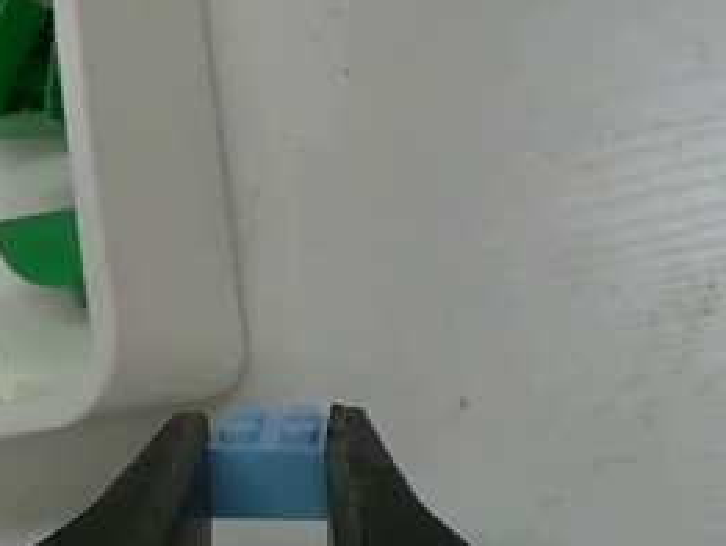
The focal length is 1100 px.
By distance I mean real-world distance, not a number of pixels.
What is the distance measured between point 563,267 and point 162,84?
106 mm

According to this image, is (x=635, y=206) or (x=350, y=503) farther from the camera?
(x=635, y=206)

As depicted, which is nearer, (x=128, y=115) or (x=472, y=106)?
(x=128, y=115)

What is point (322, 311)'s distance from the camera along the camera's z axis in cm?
28.6

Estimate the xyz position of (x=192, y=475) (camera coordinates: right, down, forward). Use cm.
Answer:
(-2.0, 2.4, 12.7)

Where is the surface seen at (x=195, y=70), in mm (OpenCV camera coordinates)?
(-44, -53, 288)

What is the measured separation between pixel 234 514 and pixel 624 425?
0.140 m

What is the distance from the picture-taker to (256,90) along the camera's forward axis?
299mm

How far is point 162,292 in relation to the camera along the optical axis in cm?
23.0

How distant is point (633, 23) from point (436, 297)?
0.269ft

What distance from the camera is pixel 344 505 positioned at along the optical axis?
0.365 ft

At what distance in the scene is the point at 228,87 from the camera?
0.302 meters

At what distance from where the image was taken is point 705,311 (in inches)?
10.12

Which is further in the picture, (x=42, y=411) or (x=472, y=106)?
(x=472, y=106)

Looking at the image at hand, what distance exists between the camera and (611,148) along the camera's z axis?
268 mm

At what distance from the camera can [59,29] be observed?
0.210m

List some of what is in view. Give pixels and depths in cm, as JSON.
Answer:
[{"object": "pale blue lego", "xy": [272, 461], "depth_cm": 14.1}]

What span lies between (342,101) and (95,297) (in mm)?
113
